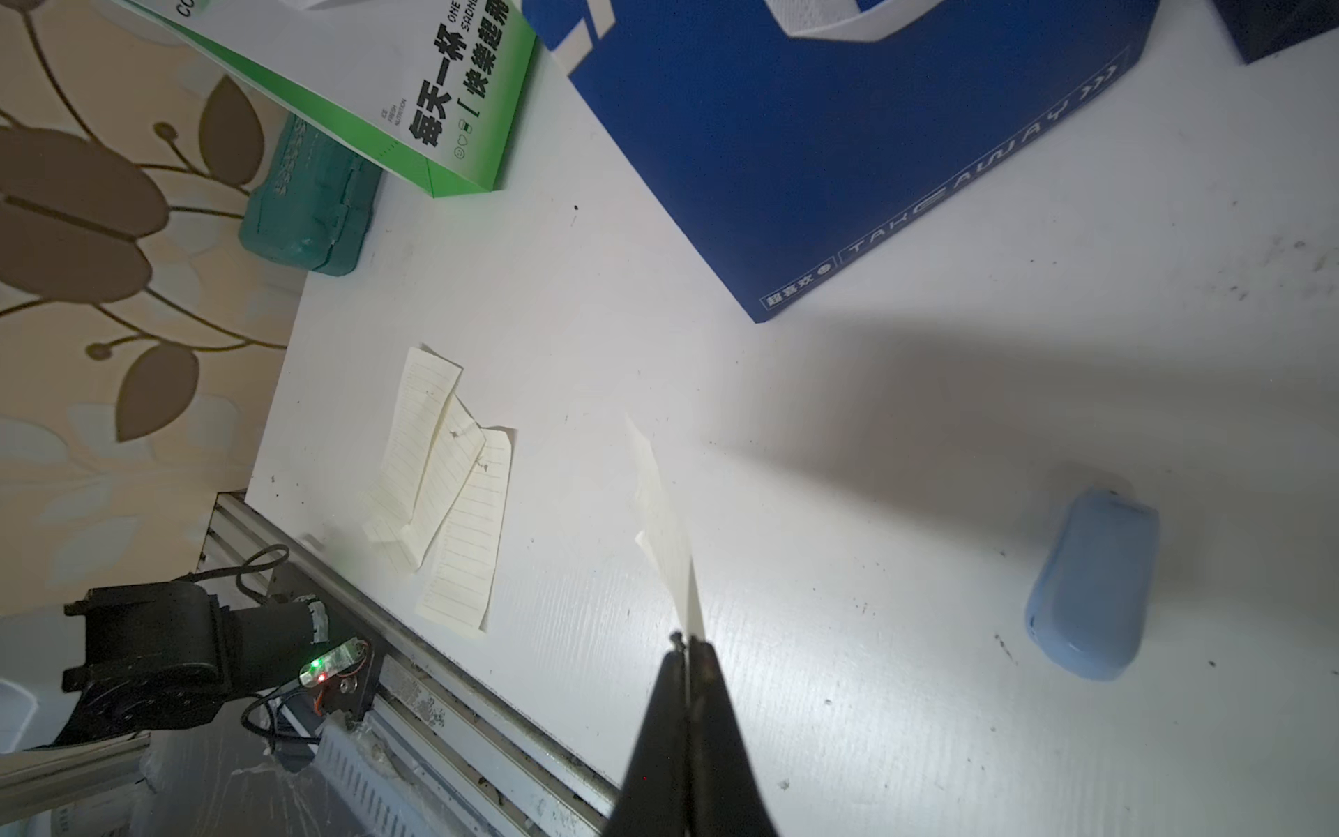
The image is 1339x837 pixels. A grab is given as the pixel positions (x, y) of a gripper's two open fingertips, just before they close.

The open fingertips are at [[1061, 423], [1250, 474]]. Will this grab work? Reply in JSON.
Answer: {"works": false, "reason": "misses"}

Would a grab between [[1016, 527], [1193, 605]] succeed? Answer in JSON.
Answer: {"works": true}

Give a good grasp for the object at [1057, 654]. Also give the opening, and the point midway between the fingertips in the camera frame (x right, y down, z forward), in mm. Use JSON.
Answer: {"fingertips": [[1018, 541], [1178, 619]], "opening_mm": 50, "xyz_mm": [157, 60, 179]}

